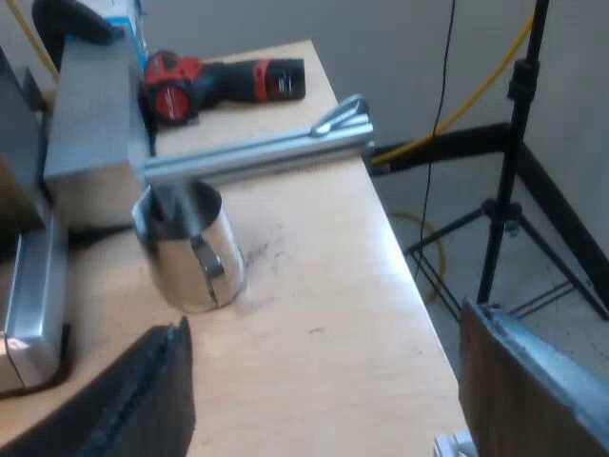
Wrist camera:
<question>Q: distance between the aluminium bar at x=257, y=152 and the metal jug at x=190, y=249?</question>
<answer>7.4 in</answer>
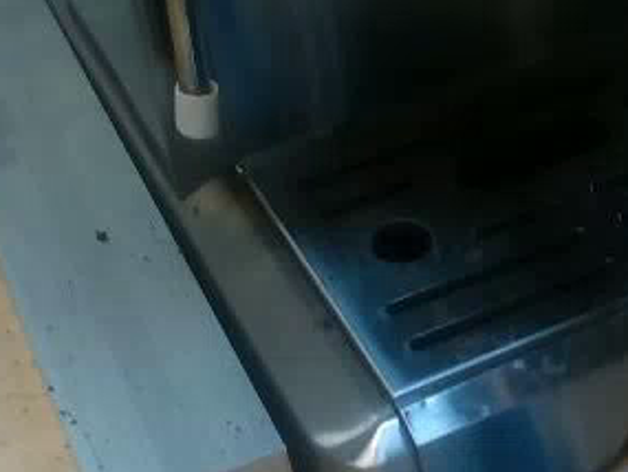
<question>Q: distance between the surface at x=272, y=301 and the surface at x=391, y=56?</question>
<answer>3.8 in</answer>
